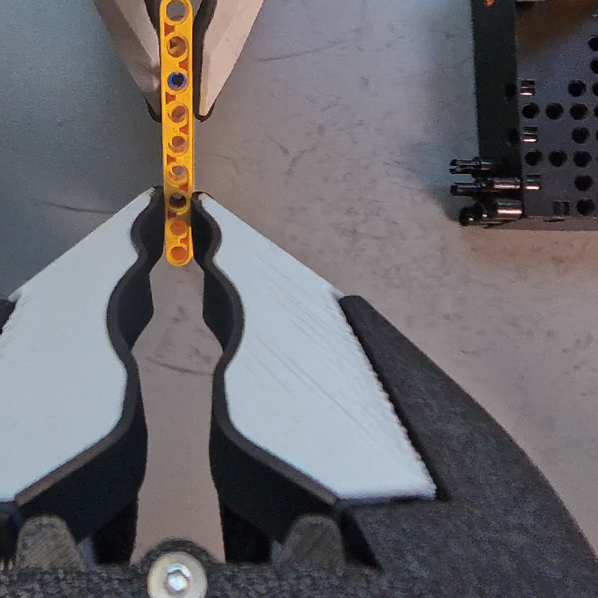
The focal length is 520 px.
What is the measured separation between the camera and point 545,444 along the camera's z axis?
21.5cm

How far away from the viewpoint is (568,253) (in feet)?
0.720

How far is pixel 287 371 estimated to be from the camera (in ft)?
0.274

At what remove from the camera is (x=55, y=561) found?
55 mm

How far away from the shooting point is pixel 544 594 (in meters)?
0.065

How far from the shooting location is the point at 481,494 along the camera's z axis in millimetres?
74

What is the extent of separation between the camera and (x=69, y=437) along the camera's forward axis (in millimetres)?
67

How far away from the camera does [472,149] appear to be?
0.212m
